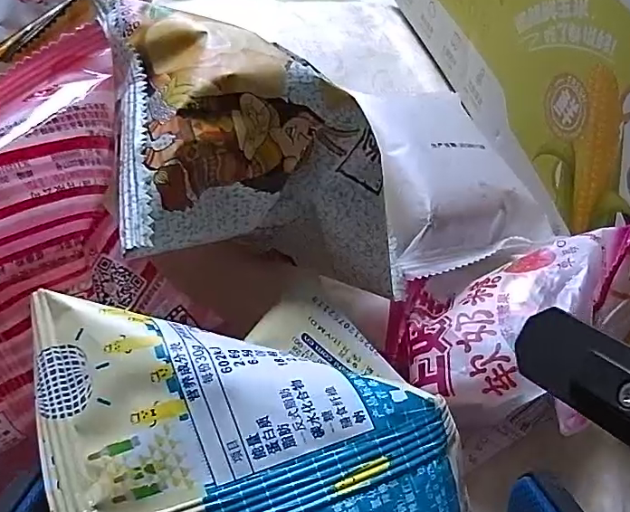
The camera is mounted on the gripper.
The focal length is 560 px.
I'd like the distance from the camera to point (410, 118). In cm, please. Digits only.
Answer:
23.1
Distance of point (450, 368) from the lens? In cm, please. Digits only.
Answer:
17.0
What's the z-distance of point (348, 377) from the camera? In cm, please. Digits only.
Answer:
10.5
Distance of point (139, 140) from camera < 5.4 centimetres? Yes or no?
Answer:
No.
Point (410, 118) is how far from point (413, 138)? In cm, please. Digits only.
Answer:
1.4
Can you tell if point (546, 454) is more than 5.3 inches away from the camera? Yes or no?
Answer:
Yes.
